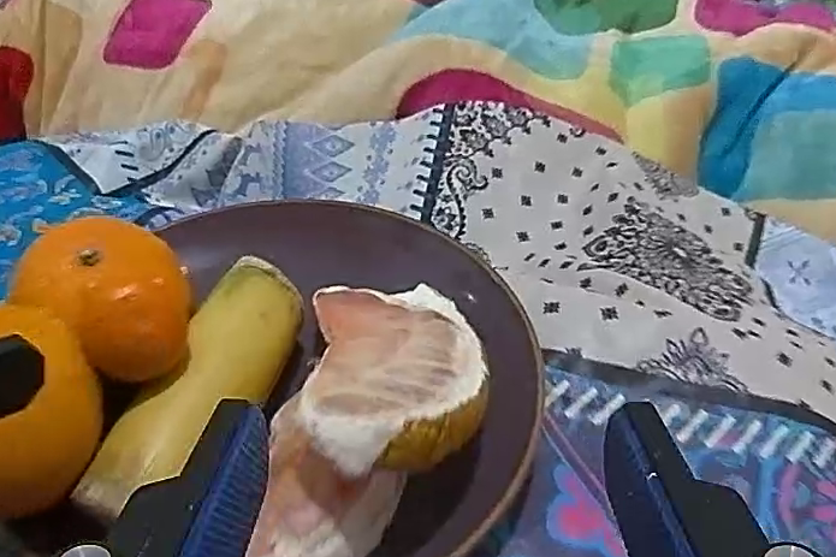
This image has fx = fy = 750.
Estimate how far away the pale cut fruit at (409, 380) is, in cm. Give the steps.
Physical size: about 5.1 cm
Endpoints: (304, 383), (487, 378)
Apparent size = sqrt((487 - 304)^2 + (383 - 378)^2) = 183 px
Distance = focal length * physical size / apparent size = 750 * 5.1 / 183 = 20.9 cm
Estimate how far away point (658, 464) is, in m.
0.10
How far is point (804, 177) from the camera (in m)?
0.45
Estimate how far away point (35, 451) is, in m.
0.18
